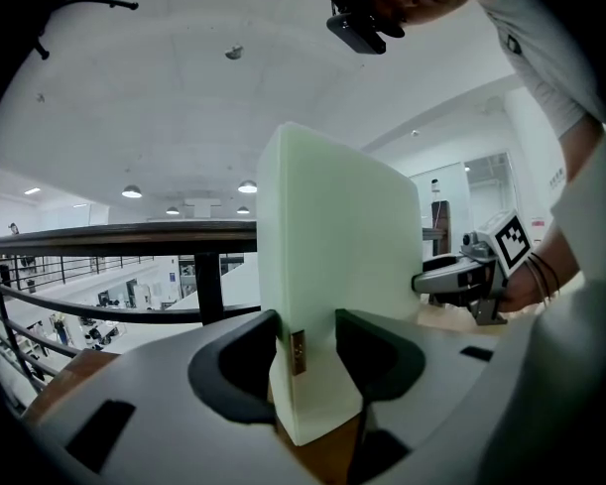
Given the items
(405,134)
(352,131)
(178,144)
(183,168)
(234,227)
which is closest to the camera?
(234,227)

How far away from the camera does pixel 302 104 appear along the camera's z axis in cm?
227.1

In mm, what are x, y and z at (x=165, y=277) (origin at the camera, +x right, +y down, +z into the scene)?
(-6157, 1591, 5214)

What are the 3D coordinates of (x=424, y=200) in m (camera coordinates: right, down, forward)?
(2.625, -0.892, 2.681)

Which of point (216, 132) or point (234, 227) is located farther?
point (216, 132)

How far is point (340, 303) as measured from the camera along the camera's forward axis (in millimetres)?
106

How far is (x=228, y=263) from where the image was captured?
258.08 inches

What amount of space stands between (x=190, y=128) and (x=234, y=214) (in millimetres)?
3947

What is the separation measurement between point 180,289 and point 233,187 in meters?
5.32

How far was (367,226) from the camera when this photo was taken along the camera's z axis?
0.385 feet

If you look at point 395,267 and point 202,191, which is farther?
point 202,191

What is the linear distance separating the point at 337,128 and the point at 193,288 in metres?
8.19

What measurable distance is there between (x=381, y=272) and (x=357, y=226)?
0.159 ft

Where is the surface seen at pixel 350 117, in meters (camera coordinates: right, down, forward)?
(0.721, -1.872, 1.799)

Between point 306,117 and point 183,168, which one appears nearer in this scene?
point 306,117

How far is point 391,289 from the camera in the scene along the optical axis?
129 millimetres

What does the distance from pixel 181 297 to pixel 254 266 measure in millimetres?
6477

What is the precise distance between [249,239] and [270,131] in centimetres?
372.8

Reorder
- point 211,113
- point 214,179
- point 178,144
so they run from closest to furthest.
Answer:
1. point 211,113
2. point 178,144
3. point 214,179

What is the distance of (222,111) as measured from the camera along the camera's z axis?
7.149 ft

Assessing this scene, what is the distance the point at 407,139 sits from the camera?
2578mm

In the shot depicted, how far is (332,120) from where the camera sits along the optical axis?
7.125 feet

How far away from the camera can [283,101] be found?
2186 millimetres
